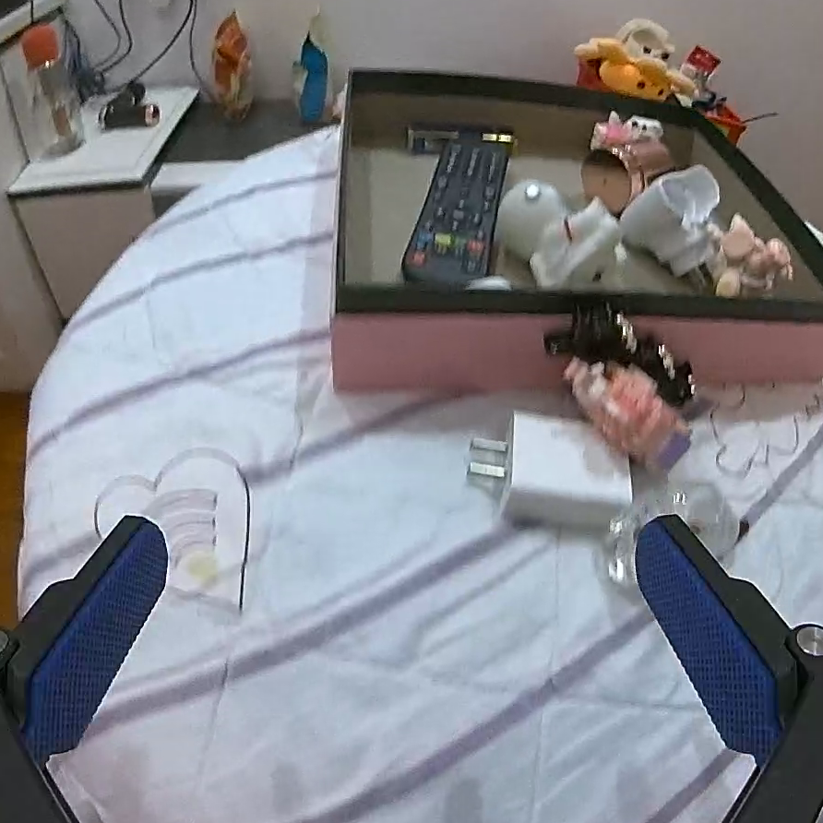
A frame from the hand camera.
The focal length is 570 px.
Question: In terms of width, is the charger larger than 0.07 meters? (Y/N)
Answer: N

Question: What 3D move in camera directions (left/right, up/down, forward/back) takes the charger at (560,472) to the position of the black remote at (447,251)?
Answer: Left by 0.035 meters, up by 0.099 meters and forward by 0.089 meters

